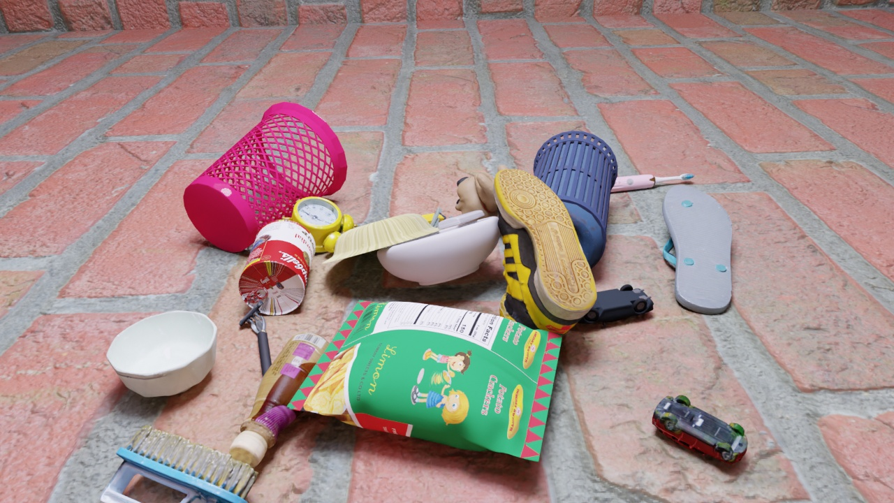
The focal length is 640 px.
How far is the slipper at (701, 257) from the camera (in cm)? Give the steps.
Edges: (692, 186), (710, 314)
Real size across the line of sight: about 19.0 cm
Size in the image = sqrt((710 - 692)^2 + (314 - 186)^2) = 129 px
Depth = focal length * real size / size in the image = 640 * 19.0 / 129 = 94.3 cm
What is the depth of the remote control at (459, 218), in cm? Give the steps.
Edges: (438, 226), (485, 213)
Real size across the line of sight: about 7.0 cm
Size in the image = sqrt((485 - 438)^2 + (226 - 213)^2) = 49 px
Depth = focal length * real size / size in the image = 640 * 7.0 / 49 = 91.4 cm
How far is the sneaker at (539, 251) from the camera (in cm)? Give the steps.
Edges: (530, 173), (538, 329)
Real size across the line of sight: about 20.1 cm
Size in the image = sqrt((538 - 530)^2 + (329 - 173)^2) = 156 px
Depth = focal length * real size / size in the image = 640 * 20.1 / 156 = 82.5 cm
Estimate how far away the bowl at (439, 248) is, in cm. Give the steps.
Edges: (386, 270), (498, 219)
Real size across the line of sight: about 17.2 cm
Size in the image = sqrt((498 - 386)^2 + (270 - 219)^2) = 123 px
Depth = focal length * real size / size in the image = 640 * 17.2 / 123 = 89.5 cm
